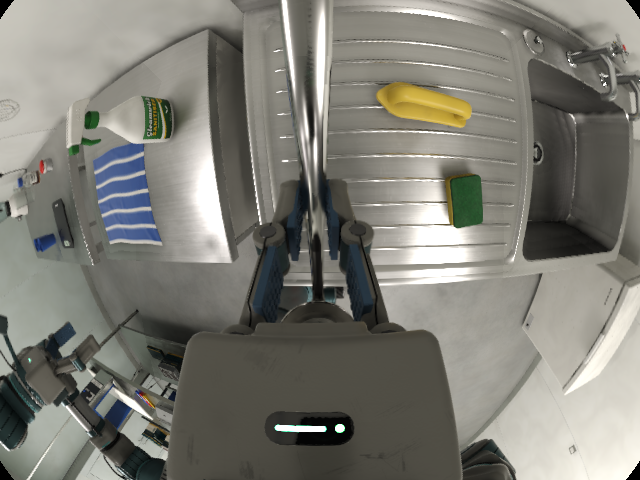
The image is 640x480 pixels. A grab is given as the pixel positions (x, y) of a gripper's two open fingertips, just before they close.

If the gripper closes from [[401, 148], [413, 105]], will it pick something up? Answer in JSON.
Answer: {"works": false, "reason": "finger_hits_object"}

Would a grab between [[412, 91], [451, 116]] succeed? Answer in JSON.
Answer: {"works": false, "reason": "too_narrow"}

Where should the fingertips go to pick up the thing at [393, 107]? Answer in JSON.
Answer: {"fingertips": [[420, 122], [432, 82]]}

